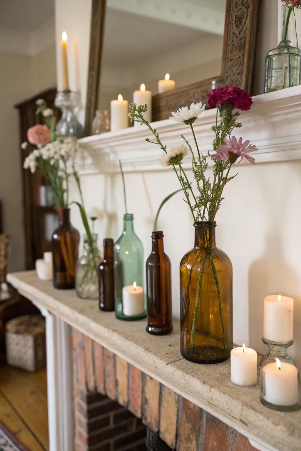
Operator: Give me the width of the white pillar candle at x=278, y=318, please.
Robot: about 0.05 metres
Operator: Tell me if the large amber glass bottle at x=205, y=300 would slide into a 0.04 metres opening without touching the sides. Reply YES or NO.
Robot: NO
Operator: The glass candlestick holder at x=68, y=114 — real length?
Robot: about 0.13 metres
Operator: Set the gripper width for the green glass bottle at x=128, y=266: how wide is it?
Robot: about 0.07 metres
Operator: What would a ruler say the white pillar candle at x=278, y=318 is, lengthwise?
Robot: about 0.08 metres
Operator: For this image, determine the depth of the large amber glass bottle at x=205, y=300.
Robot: about 1.14 metres
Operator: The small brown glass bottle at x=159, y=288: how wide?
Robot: about 0.05 metres
